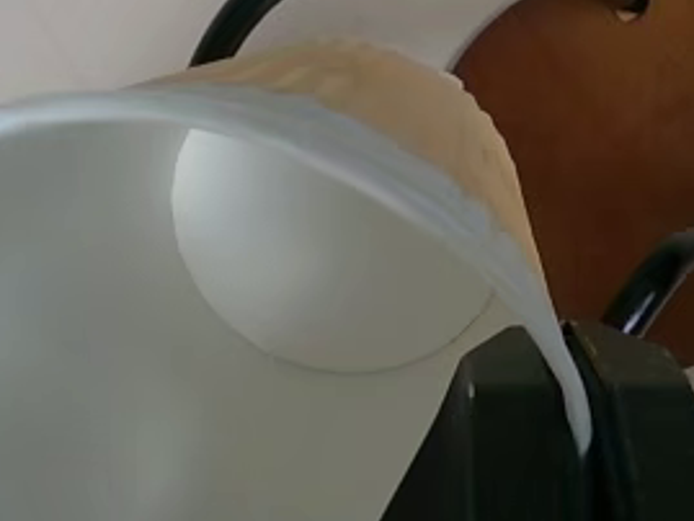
Q: How far is the surface at (669, 63) to the yellow-tan paper cup seen at (132, 504)? A rough figure will do. Answer in a sentence.
A: A straight line from the surface at (669, 63) to the yellow-tan paper cup seen at (132, 504) would be 7 inches long.
Q: By what amount is the surface at (171, 176) deeper than the yellow-tan paper cup seen at (132, 504)? A rough figure will do. Answer in a sentence.
A: Subtracting the depth of the yellow-tan paper cup seen at (132, 504) from that of the surface at (171, 176) gives 1 inch.
Q: Is the surface at (669, 63) nearer to the point the photo was taken from than the surface at (421, 362)? (Y/N)
A: N.
Q: Is the surface at (189, 357) in front of the surface at (692, 60), as seen from the camera? (Y/N)
A: Y.
Q: Compute the depth of the surface at (522, 42) in camera coordinates. A rough figure will do. Answer in a sentence.
A: From the viewpoint of this photo, the surface at (522, 42) is 10 inches away.
Q: So is the surface at (140, 220) further from the camera than 2 inches, would you say? (Y/N)
A: Y.
